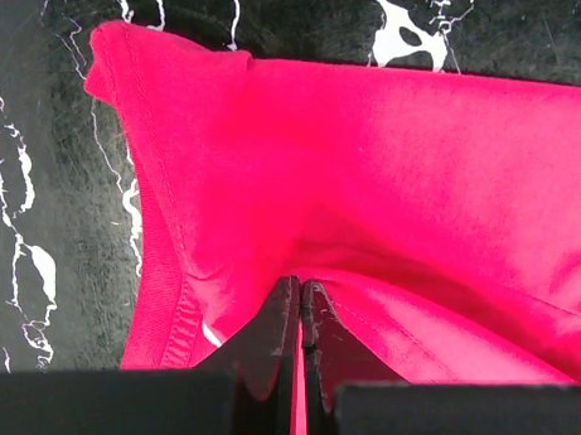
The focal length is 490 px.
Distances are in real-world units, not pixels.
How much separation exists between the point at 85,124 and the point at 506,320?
0.192 m

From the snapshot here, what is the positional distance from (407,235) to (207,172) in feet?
0.275

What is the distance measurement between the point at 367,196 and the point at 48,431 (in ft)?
0.559

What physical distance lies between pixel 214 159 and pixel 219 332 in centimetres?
7.2

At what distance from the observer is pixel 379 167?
191 mm

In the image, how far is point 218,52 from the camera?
17.8 cm

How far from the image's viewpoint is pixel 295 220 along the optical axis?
0.197 meters

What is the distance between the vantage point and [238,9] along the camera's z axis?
176mm

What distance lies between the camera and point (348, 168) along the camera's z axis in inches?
7.53

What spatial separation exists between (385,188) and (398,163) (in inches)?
0.44

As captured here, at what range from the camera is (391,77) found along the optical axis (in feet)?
0.596

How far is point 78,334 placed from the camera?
226 millimetres

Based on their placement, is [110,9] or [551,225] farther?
[551,225]

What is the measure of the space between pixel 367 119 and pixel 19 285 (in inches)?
6.49

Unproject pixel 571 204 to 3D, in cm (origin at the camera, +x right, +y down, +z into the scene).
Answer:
(11.6, -0.5, 19.7)

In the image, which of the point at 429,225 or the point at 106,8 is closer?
the point at 106,8

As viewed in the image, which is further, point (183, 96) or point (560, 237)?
point (560, 237)

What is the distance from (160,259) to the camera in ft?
0.669

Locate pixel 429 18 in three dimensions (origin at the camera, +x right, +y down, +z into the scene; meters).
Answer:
(0.050, -0.072, 0.177)

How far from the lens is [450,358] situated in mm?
208

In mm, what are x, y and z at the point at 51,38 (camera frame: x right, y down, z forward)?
(-86, -64, 180)
